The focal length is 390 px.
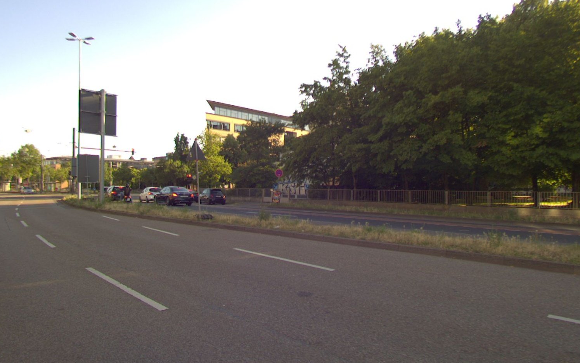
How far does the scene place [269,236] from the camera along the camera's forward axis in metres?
10.7

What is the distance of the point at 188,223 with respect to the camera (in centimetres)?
1374

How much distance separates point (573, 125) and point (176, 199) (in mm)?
24141

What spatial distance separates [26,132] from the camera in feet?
145

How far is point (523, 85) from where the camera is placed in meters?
19.7

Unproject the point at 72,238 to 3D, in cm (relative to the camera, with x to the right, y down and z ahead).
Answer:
(-612, 155, 1051)

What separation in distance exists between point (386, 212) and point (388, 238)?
14769 millimetres

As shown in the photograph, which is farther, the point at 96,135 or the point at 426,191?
the point at 426,191

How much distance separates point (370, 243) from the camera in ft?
29.7

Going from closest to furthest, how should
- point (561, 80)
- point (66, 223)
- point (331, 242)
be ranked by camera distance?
point (331, 242)
point (66, 223)
point (561, 80)

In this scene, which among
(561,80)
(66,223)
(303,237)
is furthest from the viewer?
(561,80)

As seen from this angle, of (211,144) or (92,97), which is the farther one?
(211,144)

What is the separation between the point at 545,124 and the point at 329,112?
42.0 feet

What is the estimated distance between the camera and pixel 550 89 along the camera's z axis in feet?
65.7

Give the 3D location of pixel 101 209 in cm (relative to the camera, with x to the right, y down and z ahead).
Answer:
(-1055, 149, 2101)

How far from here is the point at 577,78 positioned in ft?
63.5

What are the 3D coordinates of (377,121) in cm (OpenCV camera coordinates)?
(538, -361, 2448)

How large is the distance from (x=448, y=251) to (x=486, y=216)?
13660mm

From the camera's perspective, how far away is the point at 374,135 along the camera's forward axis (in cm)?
2487

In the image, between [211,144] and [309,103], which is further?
[211,144]

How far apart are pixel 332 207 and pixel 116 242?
19264 mm

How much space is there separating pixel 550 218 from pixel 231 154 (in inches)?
1890

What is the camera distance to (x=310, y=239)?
10.1 metres
